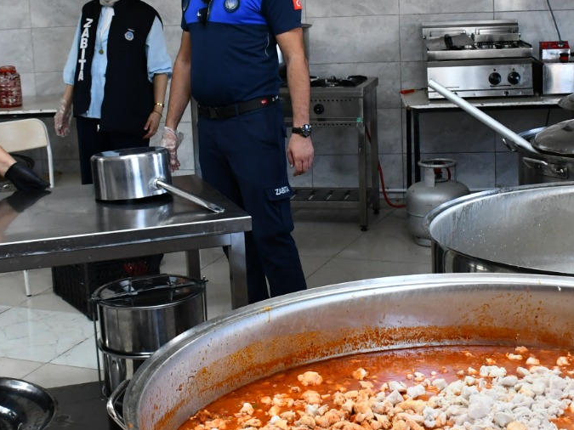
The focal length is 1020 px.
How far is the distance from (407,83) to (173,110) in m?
2.67

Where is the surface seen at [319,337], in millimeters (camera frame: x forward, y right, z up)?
(1811, 57, -216)

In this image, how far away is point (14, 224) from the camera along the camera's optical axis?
2713 mm

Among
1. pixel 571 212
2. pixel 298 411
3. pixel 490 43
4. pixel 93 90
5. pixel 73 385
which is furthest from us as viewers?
pixel 490 43

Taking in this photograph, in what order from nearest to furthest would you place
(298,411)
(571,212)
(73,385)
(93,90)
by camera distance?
(298,411)
(571,212)
(73,385)
(93,90)

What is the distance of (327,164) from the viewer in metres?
6.70

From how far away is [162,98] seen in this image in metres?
4.66

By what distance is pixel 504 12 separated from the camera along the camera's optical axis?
633cm

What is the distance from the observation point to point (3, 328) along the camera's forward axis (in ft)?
15.1

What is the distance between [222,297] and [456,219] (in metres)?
2.62

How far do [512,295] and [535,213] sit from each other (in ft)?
2.69

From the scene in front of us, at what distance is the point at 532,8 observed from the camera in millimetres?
6294

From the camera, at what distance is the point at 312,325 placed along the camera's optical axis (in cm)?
179

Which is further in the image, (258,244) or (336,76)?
(336,76)

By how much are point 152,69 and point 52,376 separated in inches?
57.4

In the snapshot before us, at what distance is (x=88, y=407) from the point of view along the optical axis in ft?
10.5

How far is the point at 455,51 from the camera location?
5.70 metres

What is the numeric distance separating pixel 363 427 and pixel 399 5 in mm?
5127

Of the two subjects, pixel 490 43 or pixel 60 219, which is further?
pixel 490 43

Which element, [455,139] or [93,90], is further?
[455,139]

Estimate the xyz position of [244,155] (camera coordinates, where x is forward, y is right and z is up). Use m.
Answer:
(3.84, -0.16, 0.23)

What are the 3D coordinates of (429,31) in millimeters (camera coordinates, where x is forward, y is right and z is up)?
(6187, 868, 1125)

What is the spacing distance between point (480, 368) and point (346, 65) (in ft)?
16.2
